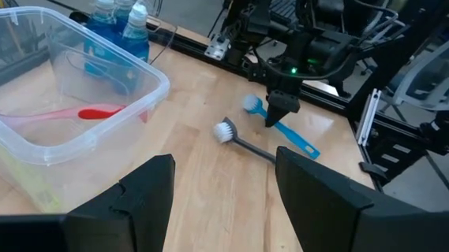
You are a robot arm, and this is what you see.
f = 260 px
Should the TCP slide left or right to align with the red brush at x=94, y=113?
left

How much more forward travel do the fingers need to be level with the red brush at x=94, y=113 in cm?
22.3

